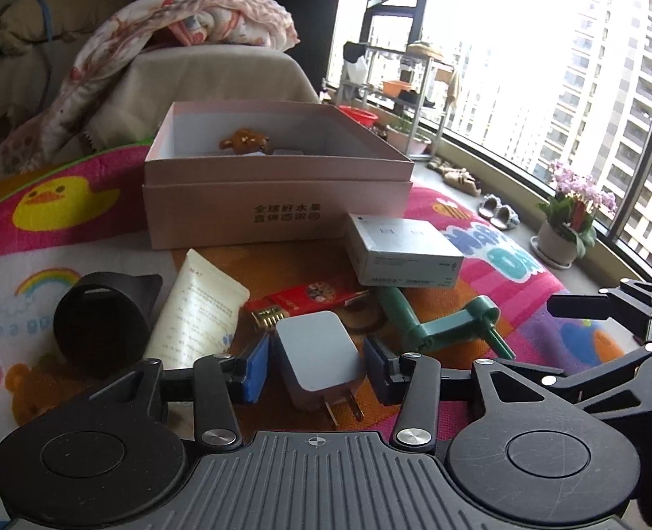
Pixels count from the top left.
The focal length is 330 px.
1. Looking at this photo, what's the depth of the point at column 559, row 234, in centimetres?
Approximately 136.0 centimetres
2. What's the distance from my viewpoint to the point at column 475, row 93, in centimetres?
Approximately 207.4 centimetres
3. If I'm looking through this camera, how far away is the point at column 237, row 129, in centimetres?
Approximately 36.4 centimetres
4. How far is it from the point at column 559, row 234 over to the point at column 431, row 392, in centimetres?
Approximately 172.9 centimetres
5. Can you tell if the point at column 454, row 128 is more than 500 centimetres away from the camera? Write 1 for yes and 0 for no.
0
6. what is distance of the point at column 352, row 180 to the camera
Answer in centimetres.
Approximately 24.0 centimetres
